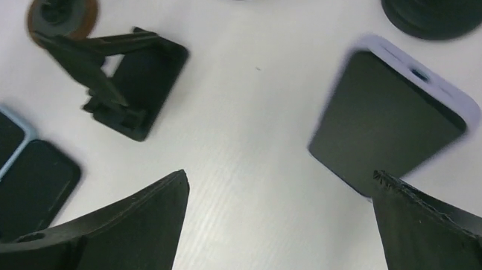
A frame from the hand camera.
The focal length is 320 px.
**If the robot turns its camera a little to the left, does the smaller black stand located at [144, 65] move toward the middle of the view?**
Yes.

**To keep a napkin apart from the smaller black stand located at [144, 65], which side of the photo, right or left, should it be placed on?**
Right.

